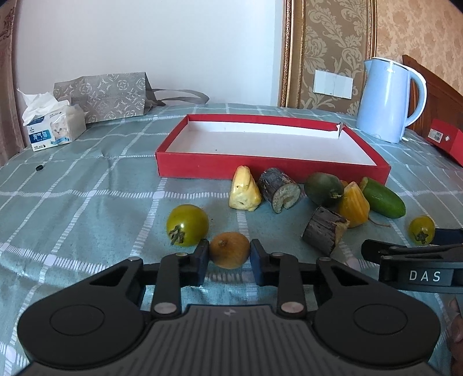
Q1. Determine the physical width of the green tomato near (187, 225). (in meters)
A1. About 0.033 m

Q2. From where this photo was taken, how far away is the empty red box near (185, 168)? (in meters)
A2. About 0.251 m

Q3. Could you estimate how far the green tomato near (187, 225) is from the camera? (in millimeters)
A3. About 156 mm

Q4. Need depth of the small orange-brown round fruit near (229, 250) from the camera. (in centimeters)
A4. About 13.6 cm

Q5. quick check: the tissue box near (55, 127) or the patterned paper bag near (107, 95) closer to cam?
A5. The tissue box

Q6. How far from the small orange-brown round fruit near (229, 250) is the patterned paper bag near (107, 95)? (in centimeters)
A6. About 53.4 cm

